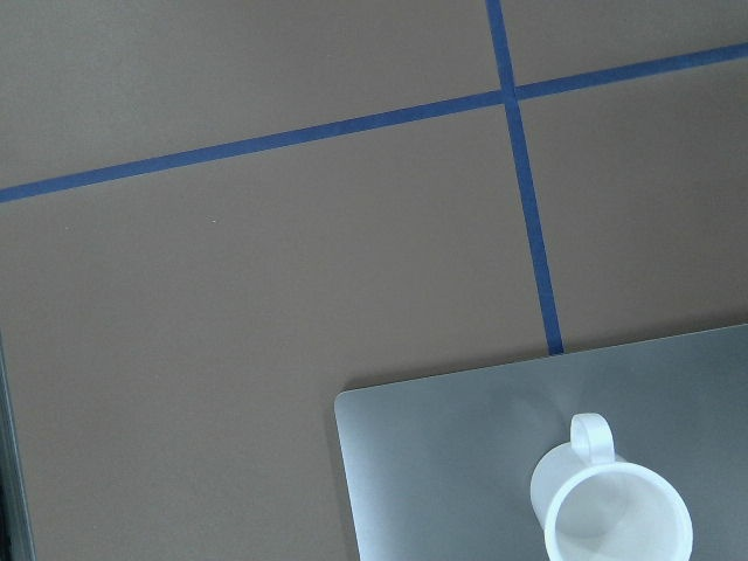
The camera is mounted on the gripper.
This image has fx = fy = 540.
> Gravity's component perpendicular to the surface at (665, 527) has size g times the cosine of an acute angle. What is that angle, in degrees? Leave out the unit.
72
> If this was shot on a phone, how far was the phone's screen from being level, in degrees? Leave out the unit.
5
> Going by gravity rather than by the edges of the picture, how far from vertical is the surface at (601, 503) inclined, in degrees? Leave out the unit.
78
